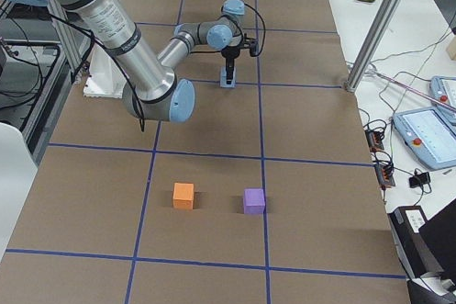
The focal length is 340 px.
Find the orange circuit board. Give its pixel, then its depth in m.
(384, 172), 1.277 m
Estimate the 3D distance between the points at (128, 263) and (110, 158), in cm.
39.9
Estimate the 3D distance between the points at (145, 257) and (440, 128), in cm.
130.5
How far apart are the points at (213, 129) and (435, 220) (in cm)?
76.2
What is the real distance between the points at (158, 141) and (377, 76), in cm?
112.9
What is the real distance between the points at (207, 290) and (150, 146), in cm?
55.8
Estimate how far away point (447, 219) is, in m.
0.907
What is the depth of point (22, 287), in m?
0.971
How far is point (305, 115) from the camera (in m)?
1.355
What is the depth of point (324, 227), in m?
1.081
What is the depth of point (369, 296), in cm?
95.7
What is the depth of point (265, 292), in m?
0.961
